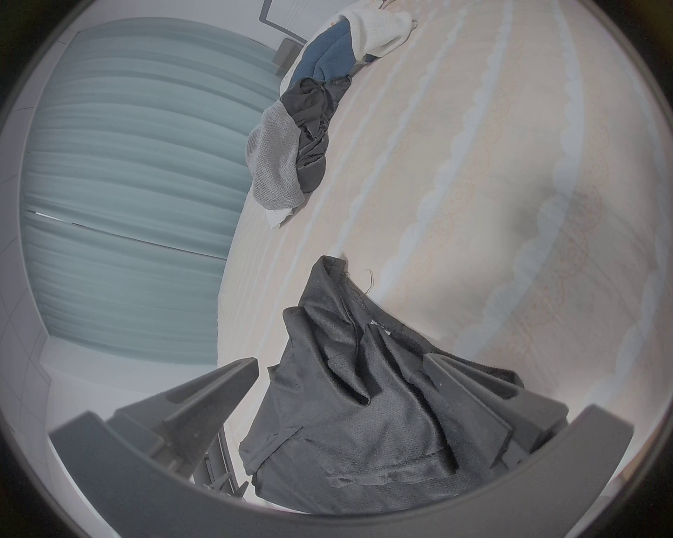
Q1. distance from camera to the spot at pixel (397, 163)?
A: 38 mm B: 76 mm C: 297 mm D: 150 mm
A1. D

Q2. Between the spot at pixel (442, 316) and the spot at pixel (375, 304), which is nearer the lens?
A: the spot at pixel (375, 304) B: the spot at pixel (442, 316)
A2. B

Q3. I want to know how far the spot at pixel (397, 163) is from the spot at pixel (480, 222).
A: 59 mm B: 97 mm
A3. B

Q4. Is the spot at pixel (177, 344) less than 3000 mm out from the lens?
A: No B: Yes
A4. B

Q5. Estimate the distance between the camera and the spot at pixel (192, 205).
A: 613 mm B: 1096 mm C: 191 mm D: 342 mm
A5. B

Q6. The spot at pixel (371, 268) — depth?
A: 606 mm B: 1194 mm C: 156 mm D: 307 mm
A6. C

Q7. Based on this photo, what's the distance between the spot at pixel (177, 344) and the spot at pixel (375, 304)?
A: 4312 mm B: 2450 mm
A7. B

